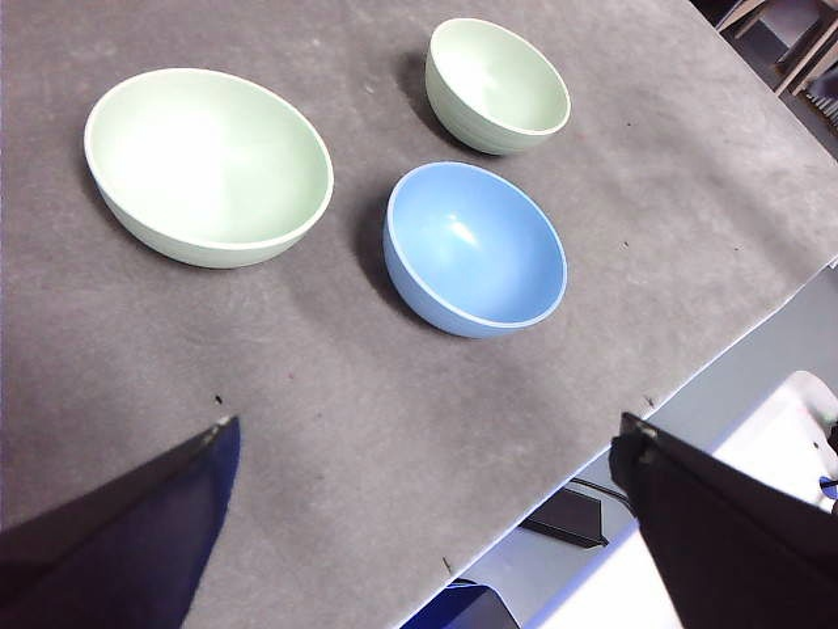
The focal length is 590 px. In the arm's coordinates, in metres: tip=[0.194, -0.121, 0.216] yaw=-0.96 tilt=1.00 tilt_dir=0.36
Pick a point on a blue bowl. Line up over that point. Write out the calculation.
Blue bowl: pixel (475, 249)
Going straight down, the gripper lands at: (274, 594)
Offset right in the picture ≈ 0.117 m
Offset up in the picture ≈ 0.249 m
Picture right, in the arm's axes = (cos(yaw), sin(yaw)) = (cos(-0.96), sin(-0.96)) = (0.574, -0.819)
Picture up, in the arm's axes = (-sin(yaw), cos(yaw)) = (0.819, 0.574)
Move = offset right × picture right + offset up × picture up = 0.117 × (0.574, -0.819) + 0.249 × (0.819, 0.574) = (0.271, 0.047) m
New position = tip + move = (0.194, -0.121) + (0.271, 0.047) = (0.465, -0.074) m
Length of the move = √(0.271² + 0.047²) = 0.275 m
Lined up already (within 0.02 m)? 0.275 ≥ 0.02, so no
